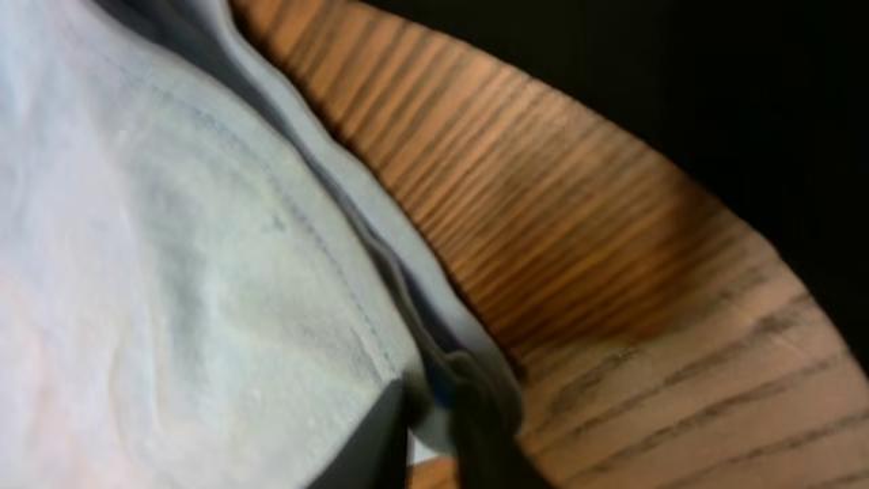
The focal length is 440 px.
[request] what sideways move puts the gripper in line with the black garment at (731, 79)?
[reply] 45 millimeters to the right
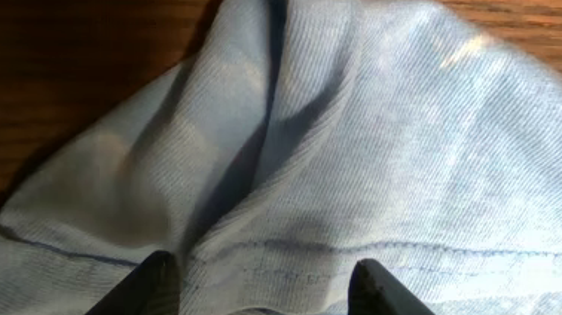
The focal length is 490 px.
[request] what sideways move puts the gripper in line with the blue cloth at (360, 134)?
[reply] 21 millimeters to the right
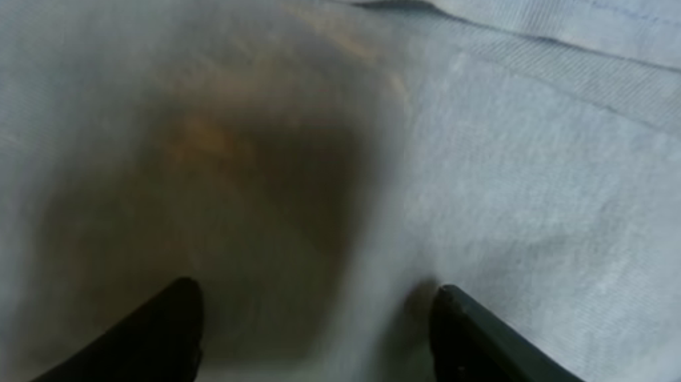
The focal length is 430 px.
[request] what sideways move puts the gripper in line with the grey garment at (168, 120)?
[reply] 31 millimeters to the left
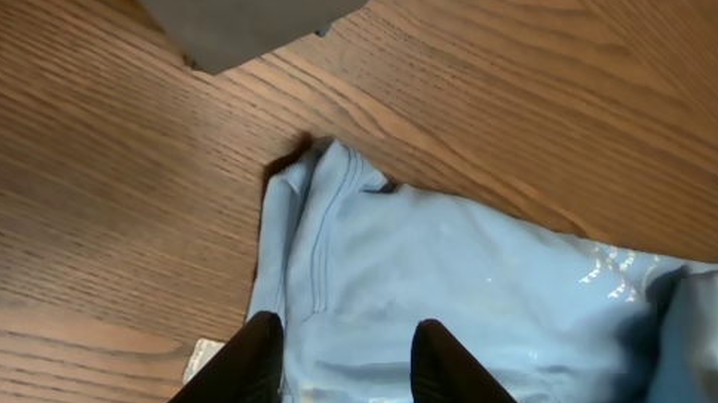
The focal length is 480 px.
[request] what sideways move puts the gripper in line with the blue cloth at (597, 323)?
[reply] 195 millimeters to the right
